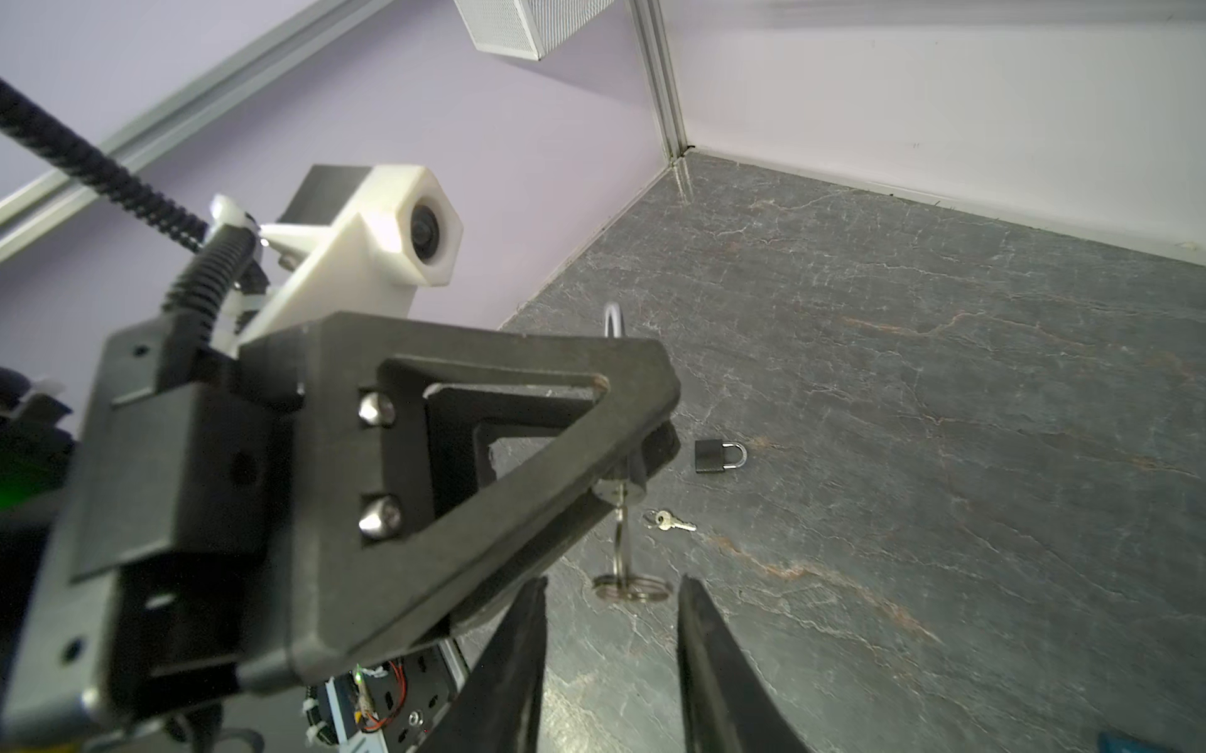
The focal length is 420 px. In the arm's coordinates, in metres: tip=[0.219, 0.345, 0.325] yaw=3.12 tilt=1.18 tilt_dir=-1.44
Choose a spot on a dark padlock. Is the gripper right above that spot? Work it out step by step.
Dark padlock: at (710, 448)
Going straight down, the gripper lands at: (747, 692)
Error right in the image ~ 0.003 m
Error up in the image ~ 0.189 m
Image right, in the arm's axes = (cos(yaw), sin(yaw)) = (cos(3.12), sin(3.12)) = (-1.000, 0.022)
Image up, in the arm's axes = (-sin(yaw), cos(yaw)) = (-0.022, -1.000)
Move = error right * image right + error up * image up = 0.003 * (-1.000, 0.022) + 0.189 * (-0.022, -1.000) = (-0.007, -0.189) m
New position = tip + move = (0.219, 0.345) + (-0.007, -0.189) = (0.212, 0.156) m
Distance to move = sqrt((-0.007)**2 + (-0.189)**2) = 0.189 m
Lined up (within 0.02 m)? 0.189 >= 0.02, so no
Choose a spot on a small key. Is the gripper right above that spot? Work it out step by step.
Small key: at (668, 521)
Going straight down, the gripper lands at: (747, 692)
Error right in the image ~ -0.049 m
Error up in the image ~ 0.128 m
Image right, in the arm's axes = (cos(yaw), sin(yaw)) = (cos(3.12), sin(3.12)) = (-1.000, 0.022)
Image up, in the arm's axes = (-sin(yaw), cos(yaw)) = (-0.022, -1.000)
Move = error right * image right + error up * image up = -0.049 * (-1.000, 0.022) + 0.128 * (-0.022, -1.000) = (0.046, -0.129) m
New position = tip + move = (0.219, 0.345) + (0.046, -0.129) = (0.265, 0.216) m
Distance to move = sqrt(0.046**2 + (-0.129)**2) = 0.137 m
Lined up (within 0.02 m)? 0.137 >= 0.02, so no
